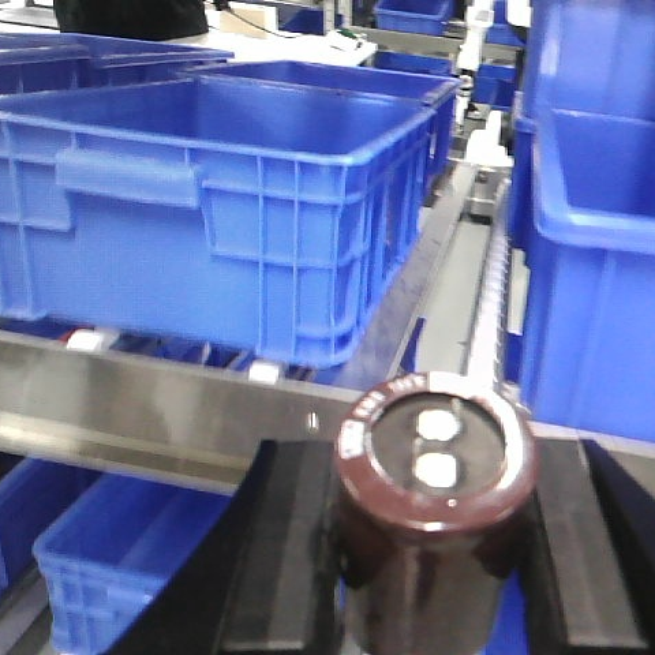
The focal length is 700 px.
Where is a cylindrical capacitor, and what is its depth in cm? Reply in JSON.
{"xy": [434, 450], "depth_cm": 10.2}
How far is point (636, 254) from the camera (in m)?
0.419
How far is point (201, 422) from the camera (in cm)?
52.6
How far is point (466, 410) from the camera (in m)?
0.109
